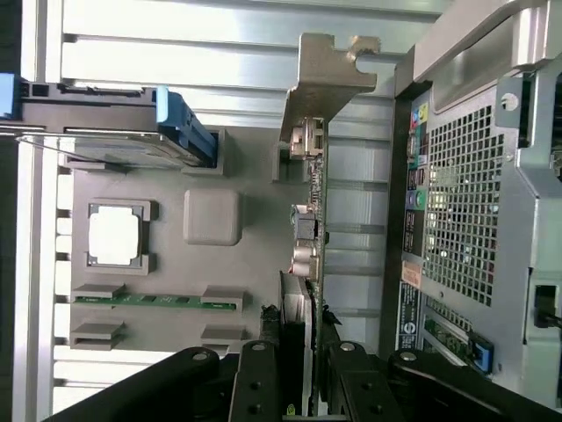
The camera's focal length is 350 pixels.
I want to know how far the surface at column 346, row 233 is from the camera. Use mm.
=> 323 mm.
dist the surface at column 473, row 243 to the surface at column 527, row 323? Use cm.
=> 5.7 cm.
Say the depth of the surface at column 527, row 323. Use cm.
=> 15.6 cm.
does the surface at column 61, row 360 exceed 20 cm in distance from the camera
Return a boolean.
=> True
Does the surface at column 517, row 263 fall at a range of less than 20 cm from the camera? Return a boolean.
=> True
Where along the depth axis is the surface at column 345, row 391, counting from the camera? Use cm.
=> 8.1 cm.
